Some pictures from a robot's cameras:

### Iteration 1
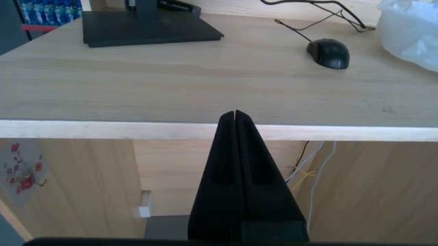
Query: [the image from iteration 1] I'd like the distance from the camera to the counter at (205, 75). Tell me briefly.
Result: Roughly 300 millimeters.

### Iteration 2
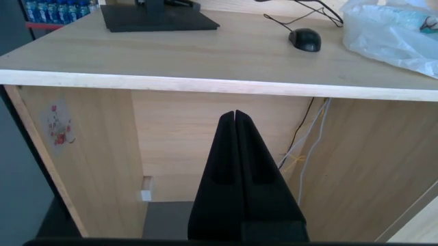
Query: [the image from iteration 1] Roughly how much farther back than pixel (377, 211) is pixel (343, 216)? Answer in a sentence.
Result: Pixel (343, 216) sits 133 millimeters further back.

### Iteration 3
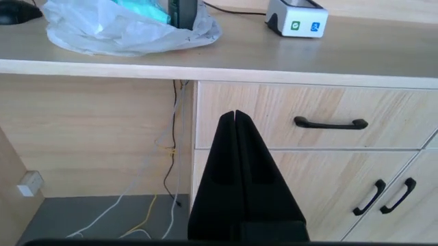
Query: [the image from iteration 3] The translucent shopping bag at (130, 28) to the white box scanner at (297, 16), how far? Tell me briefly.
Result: 325 millimeters or so.
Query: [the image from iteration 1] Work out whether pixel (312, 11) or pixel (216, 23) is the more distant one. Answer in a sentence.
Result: Pixel (312, 11) sits farther back.
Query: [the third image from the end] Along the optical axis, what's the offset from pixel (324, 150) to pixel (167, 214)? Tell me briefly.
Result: 189 millimeters farther.
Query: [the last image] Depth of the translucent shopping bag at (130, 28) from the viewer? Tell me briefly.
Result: Close to 254 millimeters.
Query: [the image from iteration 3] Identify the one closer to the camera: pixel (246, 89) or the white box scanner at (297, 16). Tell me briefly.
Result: Looks like pixel (246, 89).
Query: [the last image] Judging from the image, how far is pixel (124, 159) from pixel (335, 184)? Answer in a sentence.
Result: It's about 871 millimeters.
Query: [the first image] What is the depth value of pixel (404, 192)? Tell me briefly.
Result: Around 569 millimeters.
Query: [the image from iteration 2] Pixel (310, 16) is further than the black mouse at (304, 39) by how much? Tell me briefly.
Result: By about 256 millimeters.
